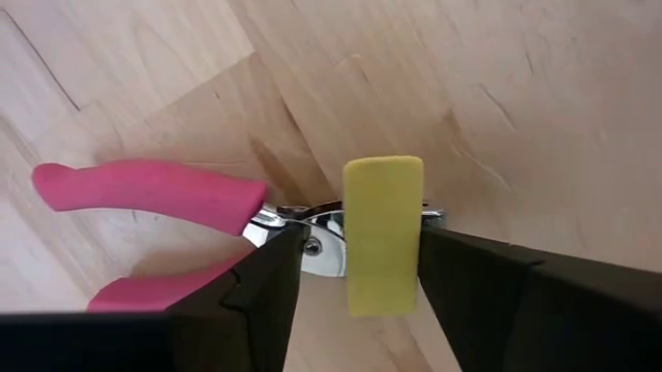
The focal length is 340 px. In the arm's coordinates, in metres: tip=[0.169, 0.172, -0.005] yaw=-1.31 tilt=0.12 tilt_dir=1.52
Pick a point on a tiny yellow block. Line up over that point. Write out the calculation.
Tiny yellow block: pixel (383, 180)
Spot straight below the gripper: (361, 241)
Error right in the picture ≈ 0.005 m
Error up in the picture ≈ 0.025 m
Picture right, in the arm's axes = (cos(yaw), sin(yaw)) = (cos(-1.31), sin(-1.31)) = (0.258, -0.966)
Picture up, in the arm's axes = (-sin(yaw), cos(yaw)) = (0.966, 0.258)
Move = error right · picture right + error up · picture up = 0.005 · (0.258, -0.966) + 0.025 · (0.966, 0.258) = (0.025, 0.002) m
Goal = tip + move = (0.169, 0.172) + (0.025, 0.002) = (0.194, 0.174) m
Length of the move = √(0.025² + 0.002²) = 0.025 m
Already lined up (within 0.02 m)? 0.025 ≥ 0.02, so no
